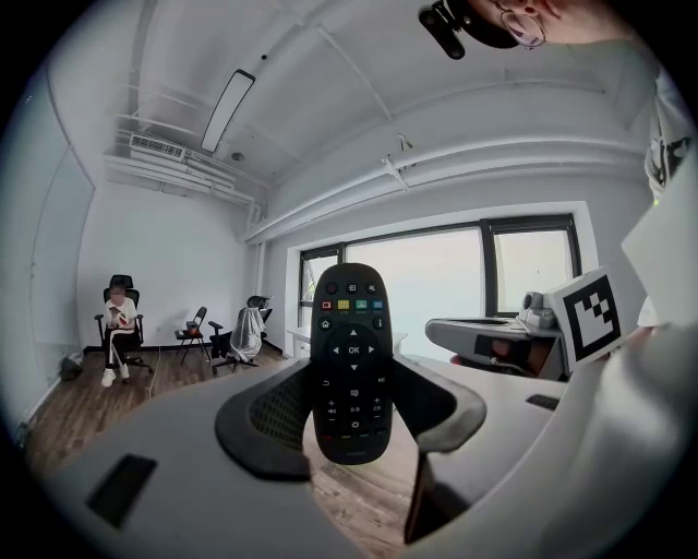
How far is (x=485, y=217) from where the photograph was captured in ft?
3.853

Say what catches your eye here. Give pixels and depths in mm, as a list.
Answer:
- remote control (352, 334): 97 mm

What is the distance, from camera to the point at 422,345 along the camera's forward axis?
156.2 centimetres

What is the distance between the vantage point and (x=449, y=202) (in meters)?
1.185

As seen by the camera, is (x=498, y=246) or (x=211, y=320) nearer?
(x=498, y=246)

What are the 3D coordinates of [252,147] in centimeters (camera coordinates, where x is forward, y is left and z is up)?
(192.6, 152.6, 202.1)

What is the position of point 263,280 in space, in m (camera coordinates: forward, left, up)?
(2.982, 1.705, -0.035)

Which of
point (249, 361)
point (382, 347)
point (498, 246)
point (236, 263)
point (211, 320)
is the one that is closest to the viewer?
point (382, 347)

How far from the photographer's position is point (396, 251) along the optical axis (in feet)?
5.973

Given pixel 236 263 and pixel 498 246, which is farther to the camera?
pixel 236 263

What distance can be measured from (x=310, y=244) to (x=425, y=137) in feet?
6.205

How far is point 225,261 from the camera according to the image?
2565 mm

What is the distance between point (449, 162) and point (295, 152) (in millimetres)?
2326

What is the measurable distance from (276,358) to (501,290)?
299.2 centimetres

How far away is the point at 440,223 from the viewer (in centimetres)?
141.4

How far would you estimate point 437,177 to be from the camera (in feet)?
3.426

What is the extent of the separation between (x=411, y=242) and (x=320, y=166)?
1.696 meters

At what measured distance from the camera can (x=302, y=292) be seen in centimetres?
267.9
